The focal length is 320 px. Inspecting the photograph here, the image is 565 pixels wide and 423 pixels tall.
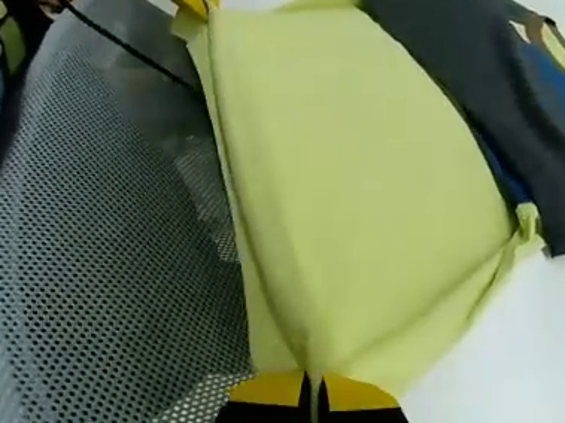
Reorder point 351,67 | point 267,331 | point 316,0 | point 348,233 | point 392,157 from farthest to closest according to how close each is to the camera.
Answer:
point 316,0 > point 351,67 > point 392,157 > point 348,233 > point 267,331

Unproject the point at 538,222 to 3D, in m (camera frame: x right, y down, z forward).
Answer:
(0.163, 0.005, 0.153)

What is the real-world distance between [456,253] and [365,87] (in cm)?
13.5

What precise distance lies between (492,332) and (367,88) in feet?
0.614

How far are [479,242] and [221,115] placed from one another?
6.80 inches

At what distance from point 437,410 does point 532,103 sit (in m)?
0.232

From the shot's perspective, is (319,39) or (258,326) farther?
(319,39)

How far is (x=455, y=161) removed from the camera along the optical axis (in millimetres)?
183

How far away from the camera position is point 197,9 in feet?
0.783

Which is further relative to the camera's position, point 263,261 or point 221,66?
point 221,66

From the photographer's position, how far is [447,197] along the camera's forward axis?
174mm

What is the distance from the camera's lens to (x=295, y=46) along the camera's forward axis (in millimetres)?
240

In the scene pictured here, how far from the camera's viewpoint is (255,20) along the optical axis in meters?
0.261

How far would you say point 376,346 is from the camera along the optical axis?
127mm

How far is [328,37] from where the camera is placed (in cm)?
24.6

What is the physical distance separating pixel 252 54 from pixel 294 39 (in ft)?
0.150

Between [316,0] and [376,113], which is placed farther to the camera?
[316,0]

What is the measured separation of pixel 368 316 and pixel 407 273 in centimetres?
3.4

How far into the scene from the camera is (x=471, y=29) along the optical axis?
220mm

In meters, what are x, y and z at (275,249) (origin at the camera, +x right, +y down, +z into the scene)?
(-0.003, 0.017, 0.141)

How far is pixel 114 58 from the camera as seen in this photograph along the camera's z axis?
0.655ft

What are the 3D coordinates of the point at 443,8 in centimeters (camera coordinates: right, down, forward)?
(15.5, -20.9, 23.7)

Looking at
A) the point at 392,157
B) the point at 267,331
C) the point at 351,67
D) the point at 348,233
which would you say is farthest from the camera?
the point at 351,67
